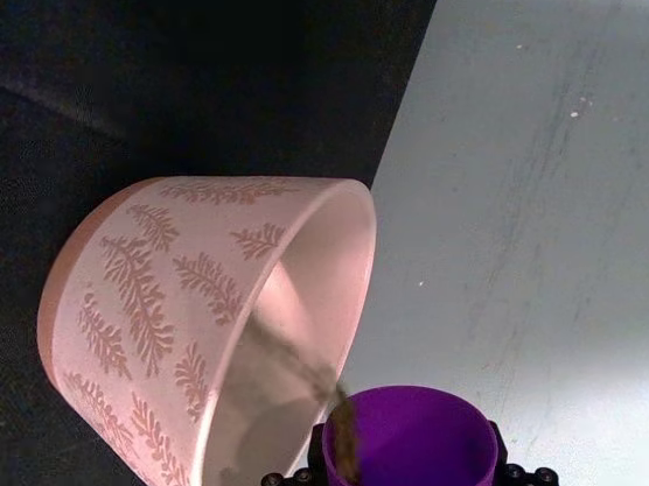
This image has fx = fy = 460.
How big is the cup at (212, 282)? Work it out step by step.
Real size ≈ 9.7 cm
Opposite edges: (130, 467), (259, 177)
Size in pixels = √((259 − 130)² + (467 − 177)²) = 317 px
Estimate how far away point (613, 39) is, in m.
0.718
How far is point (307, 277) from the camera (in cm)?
22.9
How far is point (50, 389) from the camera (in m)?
0.164
